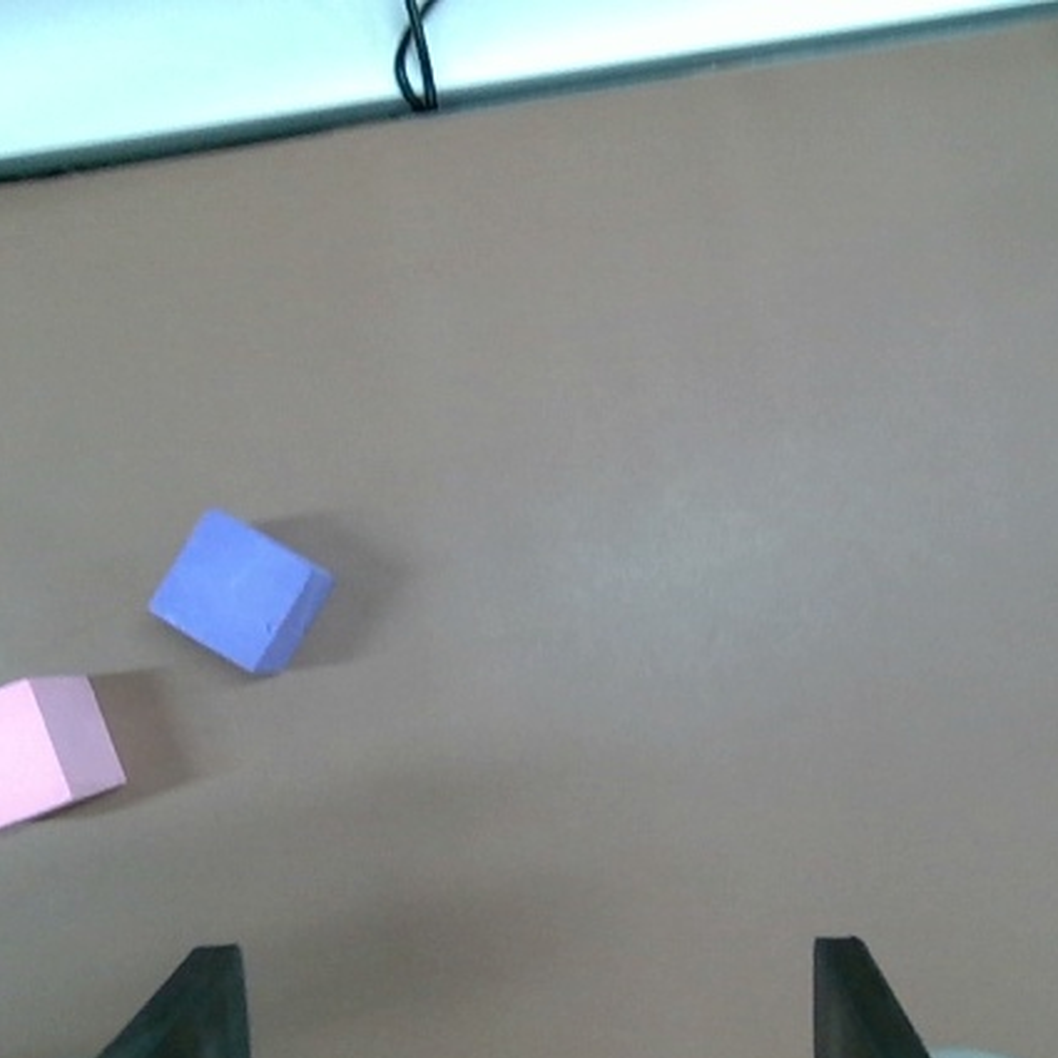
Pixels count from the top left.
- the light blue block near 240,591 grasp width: 0.071 m
